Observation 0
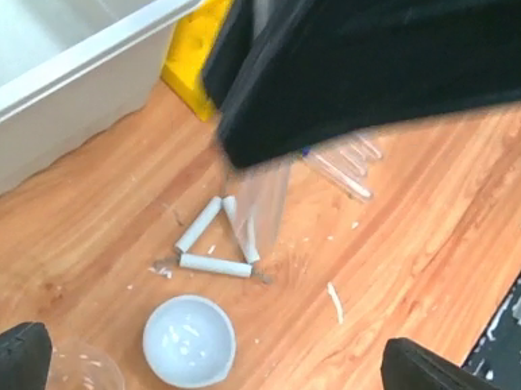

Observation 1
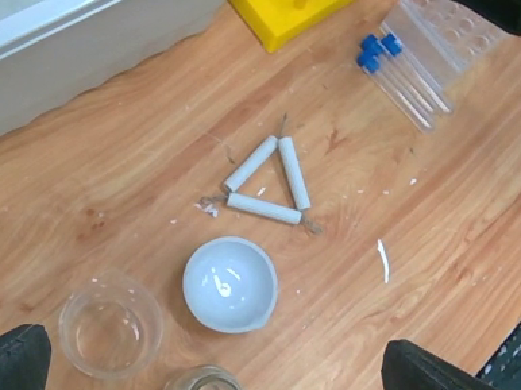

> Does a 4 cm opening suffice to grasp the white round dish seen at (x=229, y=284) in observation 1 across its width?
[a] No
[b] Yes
[a] No
